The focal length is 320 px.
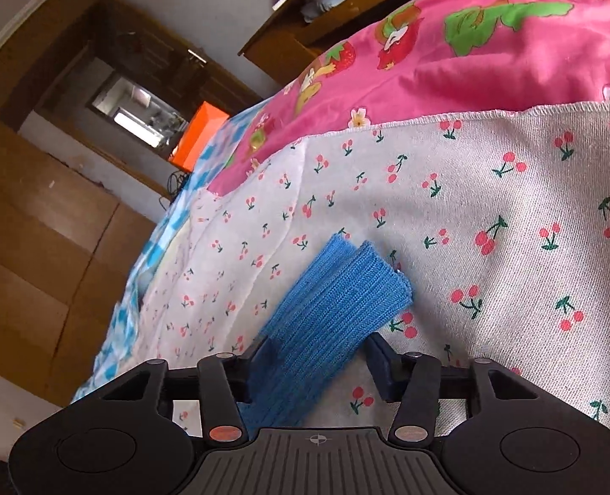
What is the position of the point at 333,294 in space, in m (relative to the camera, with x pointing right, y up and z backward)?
(0.013, -0.022, -0.148)

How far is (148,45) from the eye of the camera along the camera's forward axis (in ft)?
6.367

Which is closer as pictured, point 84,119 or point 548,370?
point 548,370

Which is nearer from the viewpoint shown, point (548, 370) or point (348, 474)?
point (348, 474)

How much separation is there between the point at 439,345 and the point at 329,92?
0.837ft

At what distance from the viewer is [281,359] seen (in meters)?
0.157

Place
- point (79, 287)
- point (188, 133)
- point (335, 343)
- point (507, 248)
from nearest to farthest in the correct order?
1. point (507, 248)
2. point (335, 343)
3. point (188, 133)
4. point (79, 287)

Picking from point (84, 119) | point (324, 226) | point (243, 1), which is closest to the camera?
point (324, 226)

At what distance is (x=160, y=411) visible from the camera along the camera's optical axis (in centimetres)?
6.2

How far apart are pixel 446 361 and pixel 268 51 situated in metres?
1.418

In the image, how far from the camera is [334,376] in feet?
0.474

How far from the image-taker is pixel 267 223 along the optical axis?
0.913 ft

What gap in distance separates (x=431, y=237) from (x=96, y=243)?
229.2cm

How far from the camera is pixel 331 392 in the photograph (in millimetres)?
143

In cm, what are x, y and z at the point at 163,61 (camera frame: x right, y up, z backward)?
(-117.2, 154.3, -208.5)

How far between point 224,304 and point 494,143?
0.751ft

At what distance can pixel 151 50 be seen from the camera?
6.538ft

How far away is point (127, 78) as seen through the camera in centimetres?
245.4

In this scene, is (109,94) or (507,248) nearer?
(507,248)

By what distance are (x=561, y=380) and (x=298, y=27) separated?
4.293 ft

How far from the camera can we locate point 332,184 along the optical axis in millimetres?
217

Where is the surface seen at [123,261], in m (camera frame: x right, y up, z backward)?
(-1.284, -0.081, -1.976)

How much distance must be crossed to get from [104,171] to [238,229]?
247.7 centimetres
